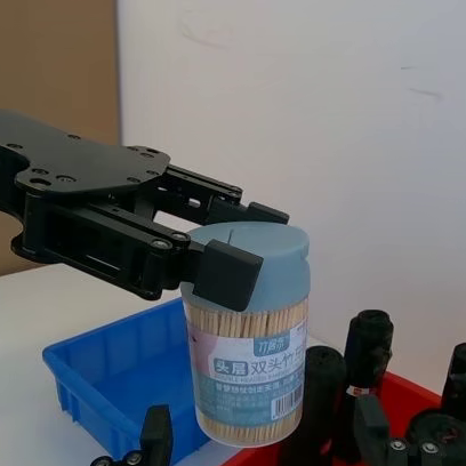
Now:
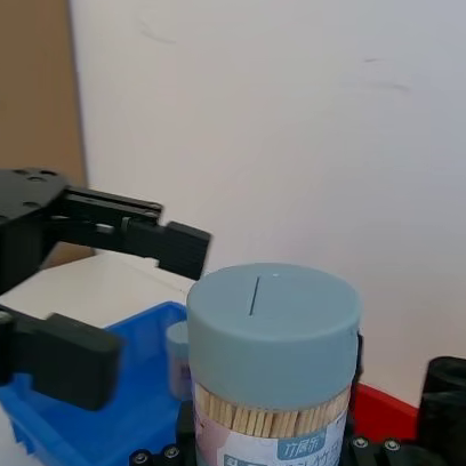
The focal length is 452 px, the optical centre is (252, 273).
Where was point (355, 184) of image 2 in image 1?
[386, 183]
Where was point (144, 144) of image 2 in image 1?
[181, 140]
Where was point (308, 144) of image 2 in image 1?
[342, 144]
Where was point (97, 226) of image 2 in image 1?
[188, 200]
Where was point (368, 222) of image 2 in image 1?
[397, 219]
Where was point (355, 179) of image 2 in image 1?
[387, 179]
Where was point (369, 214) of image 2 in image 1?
[398, 212]
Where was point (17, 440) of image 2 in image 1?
[63, 409]
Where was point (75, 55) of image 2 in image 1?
[118, 54]
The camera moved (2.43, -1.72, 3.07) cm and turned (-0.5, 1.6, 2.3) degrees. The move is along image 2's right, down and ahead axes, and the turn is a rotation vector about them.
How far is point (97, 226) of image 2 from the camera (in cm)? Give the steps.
Match in image 1: (188, 200)
Lens distortion: small
With the camera's turn undone = (188, 200) rotated by (0.5, -1.6, -2.3) degrees = (172, 199)
Parallax in x = 172 - 97 = 75 px
Pixels from centre = 172 - 252 = -80 px
Depth = (focal length * move right - pixels from centre * move ahead) / parallax = (452 * 2.43 - (-80) * 3.07) / 75 = (1098.36 - (-245.6)) / 75 = 1343.96 / 75 = 17.9 cm
